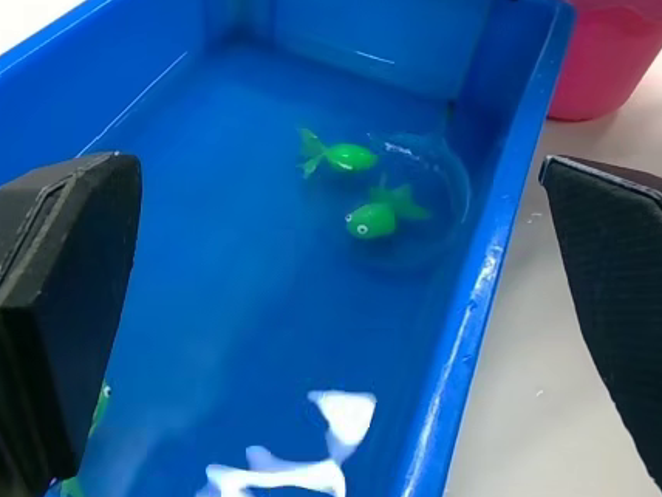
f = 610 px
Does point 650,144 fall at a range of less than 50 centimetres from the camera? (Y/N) Y.
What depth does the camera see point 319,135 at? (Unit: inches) 11.3
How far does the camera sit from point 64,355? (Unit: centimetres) 6.3
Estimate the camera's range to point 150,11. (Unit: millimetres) 263
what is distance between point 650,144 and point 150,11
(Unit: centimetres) 27.0
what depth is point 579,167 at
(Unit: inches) 3.5
